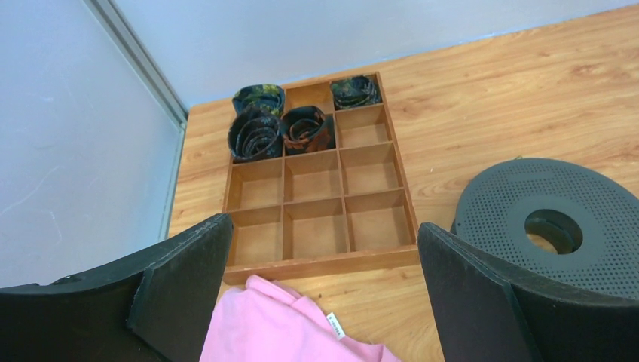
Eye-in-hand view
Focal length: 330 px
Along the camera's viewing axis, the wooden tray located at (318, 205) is 456 mm out.
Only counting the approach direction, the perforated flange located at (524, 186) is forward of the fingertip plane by 165 mm.
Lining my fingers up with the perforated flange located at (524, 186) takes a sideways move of 233 mm right.
